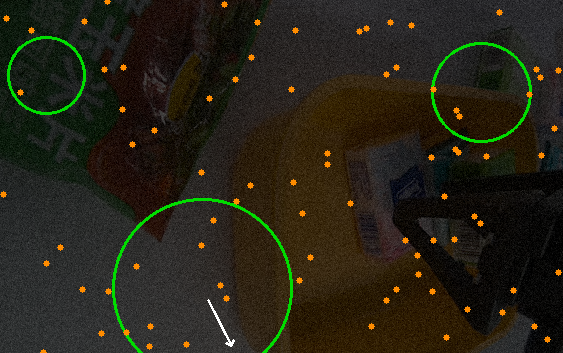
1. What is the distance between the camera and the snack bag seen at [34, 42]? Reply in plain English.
121 mm.
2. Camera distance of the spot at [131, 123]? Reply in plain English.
Depth: 137 mm.
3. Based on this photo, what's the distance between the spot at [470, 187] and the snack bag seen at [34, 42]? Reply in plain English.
Somewhere around 232 mm.
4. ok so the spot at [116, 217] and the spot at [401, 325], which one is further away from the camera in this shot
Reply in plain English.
The spot at [401, 325], by depth.
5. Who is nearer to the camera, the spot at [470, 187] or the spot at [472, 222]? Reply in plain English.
It's the spot at [472, 222].
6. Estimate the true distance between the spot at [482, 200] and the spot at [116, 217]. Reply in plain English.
Close to 175 mm.
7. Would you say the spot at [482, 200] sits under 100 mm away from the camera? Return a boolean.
false
